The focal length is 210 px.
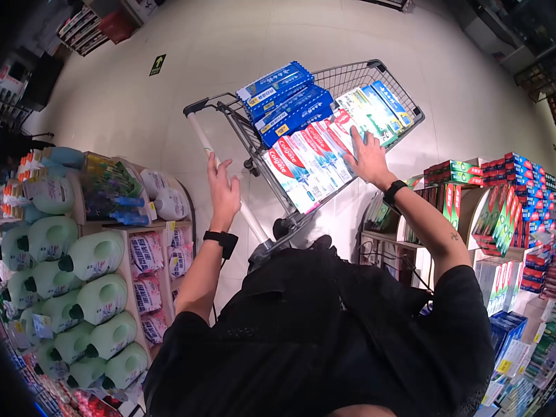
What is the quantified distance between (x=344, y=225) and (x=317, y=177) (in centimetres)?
104.6

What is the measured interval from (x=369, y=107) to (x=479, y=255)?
0.74 meters

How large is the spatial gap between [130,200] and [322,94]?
3.061 ft

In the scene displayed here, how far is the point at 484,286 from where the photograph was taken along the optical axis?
1.495ft

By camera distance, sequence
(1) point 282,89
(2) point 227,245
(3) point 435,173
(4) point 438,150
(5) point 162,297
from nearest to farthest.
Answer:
1. (2) point 227,245
2. (1) point 282,89
3. (3) point 435,173
4. (5) point 162,297
5. (4) point 438,150

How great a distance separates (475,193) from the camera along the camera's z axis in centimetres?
71.4

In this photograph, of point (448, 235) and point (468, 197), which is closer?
point (448, 235)

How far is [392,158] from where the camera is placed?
5.217ft

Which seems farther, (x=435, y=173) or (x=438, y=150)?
(x=438, y=150)

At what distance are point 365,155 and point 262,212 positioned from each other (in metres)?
1.03

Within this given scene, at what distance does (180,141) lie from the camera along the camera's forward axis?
1588 millimetres

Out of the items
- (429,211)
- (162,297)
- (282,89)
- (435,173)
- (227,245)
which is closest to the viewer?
(429,211)

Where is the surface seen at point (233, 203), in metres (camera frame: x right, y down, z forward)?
(-0.112, -0.012, 0.533)

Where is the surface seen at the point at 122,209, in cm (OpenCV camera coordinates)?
(-79.0, 0.4, 86.5)

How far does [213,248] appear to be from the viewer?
47.6 centimetres

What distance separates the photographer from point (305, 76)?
59.5 cm

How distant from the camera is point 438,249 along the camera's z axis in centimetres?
31.9

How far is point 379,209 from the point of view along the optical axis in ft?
4.11

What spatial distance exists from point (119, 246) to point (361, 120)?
1.11 metres

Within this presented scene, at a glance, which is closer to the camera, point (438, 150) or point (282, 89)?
point (282, 89)

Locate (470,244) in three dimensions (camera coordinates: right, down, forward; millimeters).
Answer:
(712, 138, 542)

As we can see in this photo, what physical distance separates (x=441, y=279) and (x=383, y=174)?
0.30 m

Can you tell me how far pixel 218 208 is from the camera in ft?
1.72
